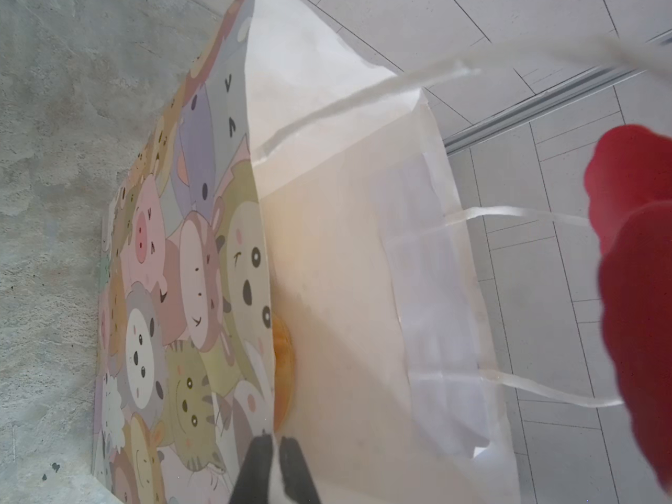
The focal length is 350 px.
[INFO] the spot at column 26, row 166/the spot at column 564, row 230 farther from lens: spot at column 564, row 230
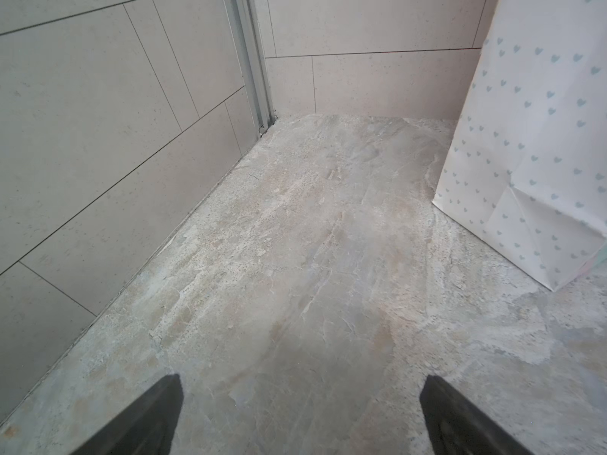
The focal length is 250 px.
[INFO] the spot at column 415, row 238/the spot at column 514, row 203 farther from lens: spot at column 415, row 238
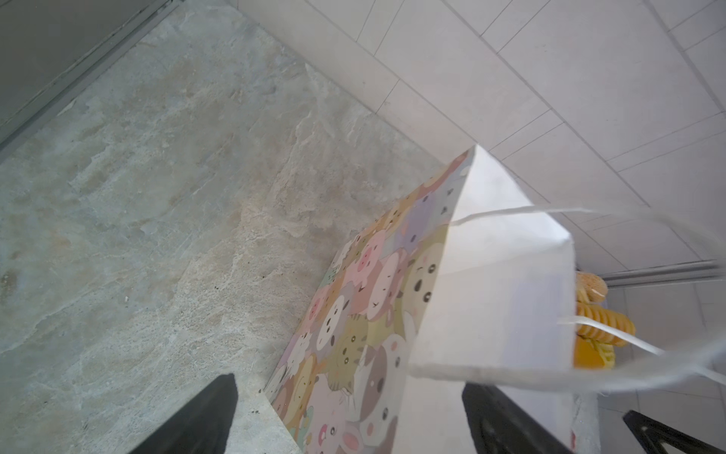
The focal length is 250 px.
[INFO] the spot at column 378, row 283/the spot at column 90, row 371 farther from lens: spot at column 90, row 371
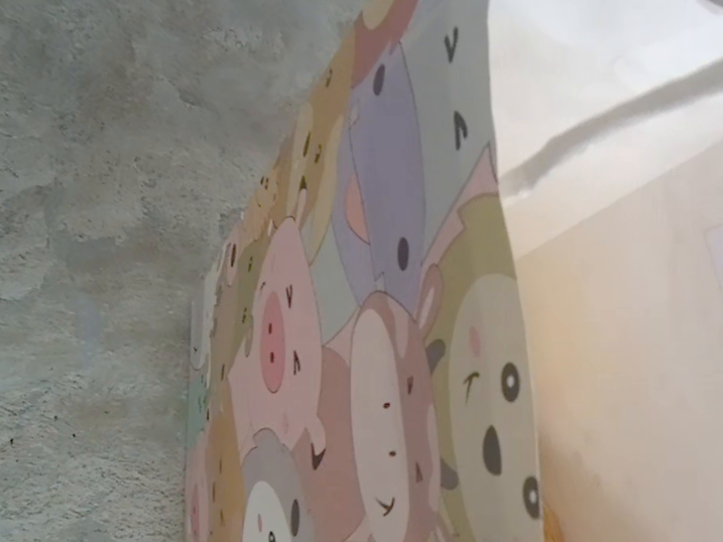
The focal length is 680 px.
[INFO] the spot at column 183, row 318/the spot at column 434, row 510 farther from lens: spot at column 183, row 318
